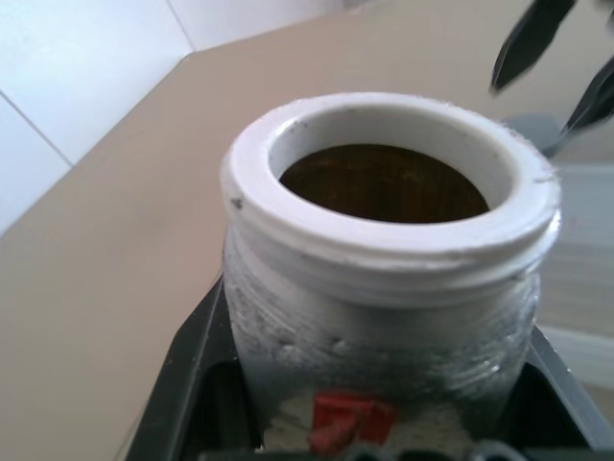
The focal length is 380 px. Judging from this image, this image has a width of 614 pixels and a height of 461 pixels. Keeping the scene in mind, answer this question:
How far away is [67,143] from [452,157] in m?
0.757

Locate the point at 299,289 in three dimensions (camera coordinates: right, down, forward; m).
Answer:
(-0.001, 0.008, 0.053)

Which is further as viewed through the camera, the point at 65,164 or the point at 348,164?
the point at 65,164

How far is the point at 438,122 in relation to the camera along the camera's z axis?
6.0cm

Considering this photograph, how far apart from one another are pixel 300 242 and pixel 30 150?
2.404 ft

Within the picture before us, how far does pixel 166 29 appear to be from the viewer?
2.657 ft

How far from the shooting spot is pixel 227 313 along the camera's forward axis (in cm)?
7.0

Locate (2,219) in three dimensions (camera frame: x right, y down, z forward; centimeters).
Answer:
(-47.8, -1.8, 58.4)

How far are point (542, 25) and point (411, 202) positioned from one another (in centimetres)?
24.1

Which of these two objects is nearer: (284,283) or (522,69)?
(284,283)

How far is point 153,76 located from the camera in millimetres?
797

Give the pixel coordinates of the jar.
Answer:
(384, 299)

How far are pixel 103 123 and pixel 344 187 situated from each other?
2.549ft

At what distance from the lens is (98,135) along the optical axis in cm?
70.4

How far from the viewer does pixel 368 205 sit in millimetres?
72

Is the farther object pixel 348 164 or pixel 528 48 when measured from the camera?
pixel 528 48

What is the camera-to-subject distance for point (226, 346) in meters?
0.064

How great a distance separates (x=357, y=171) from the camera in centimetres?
6.8
